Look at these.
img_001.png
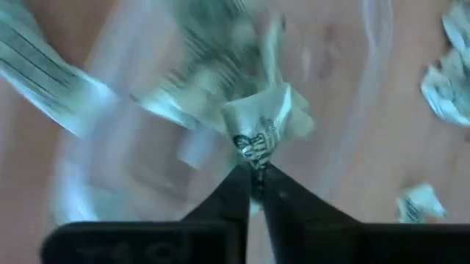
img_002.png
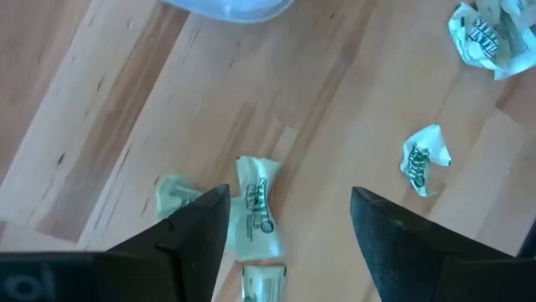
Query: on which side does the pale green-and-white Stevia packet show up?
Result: right
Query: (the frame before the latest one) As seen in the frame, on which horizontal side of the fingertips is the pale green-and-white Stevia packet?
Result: left
